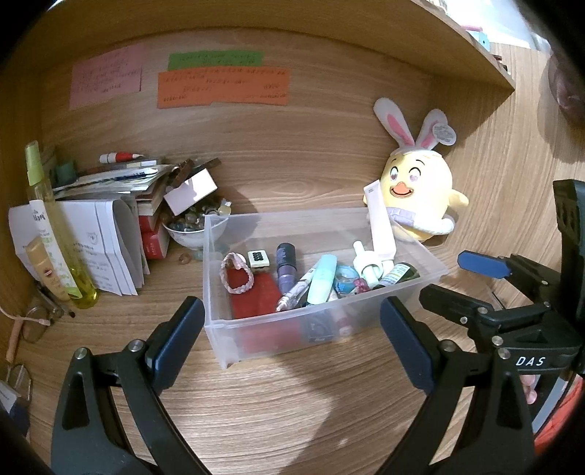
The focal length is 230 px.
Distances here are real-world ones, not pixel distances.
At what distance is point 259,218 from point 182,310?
203 millimetres

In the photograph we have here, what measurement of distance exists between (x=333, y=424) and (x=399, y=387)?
78mm

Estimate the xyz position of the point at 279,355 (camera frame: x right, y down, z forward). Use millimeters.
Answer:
(-13, 119, 203)

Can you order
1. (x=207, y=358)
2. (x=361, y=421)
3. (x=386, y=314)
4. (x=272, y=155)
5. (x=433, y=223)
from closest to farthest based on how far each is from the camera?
(x=386, y=314) → (x=361, y=421) → (x=207, y=358) → (x=433, y=223) → (x=272, y=155)

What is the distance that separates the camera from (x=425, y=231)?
319 mm

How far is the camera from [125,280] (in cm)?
21.7

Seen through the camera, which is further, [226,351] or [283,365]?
[283,365]

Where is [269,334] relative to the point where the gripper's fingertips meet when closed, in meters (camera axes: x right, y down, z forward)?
(-0.018, 0.043, 0.038)

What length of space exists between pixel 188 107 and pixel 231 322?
0.31 m

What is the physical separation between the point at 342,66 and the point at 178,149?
1.026 feet

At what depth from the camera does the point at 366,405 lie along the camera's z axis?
0.16 metres

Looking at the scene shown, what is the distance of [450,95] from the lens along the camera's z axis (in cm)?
30.9

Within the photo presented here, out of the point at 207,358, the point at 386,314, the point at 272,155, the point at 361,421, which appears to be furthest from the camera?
the point at 272,155

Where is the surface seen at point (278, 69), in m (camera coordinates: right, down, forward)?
(-0.022, -0.266, 0.284)

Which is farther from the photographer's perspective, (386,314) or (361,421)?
(361,421)

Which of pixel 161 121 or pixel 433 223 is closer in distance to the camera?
pixel 161 121

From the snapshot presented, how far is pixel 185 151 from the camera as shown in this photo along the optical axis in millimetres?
313

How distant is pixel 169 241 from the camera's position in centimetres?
33.6

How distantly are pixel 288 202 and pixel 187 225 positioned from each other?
0.658ft

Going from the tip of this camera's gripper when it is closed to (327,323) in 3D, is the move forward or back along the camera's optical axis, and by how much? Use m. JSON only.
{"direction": "forward", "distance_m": 0.056}

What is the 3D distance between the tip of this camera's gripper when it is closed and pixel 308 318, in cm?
5.2

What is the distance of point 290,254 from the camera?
0.30m

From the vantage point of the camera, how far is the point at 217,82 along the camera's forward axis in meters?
0.27

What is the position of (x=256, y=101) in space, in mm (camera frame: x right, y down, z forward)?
(-58, -214, 307)

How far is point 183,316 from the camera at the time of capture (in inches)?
3.41

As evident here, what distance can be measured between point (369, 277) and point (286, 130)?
0.875 feet

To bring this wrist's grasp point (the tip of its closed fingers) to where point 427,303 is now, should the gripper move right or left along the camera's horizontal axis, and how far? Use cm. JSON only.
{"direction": "right", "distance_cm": 9.2}
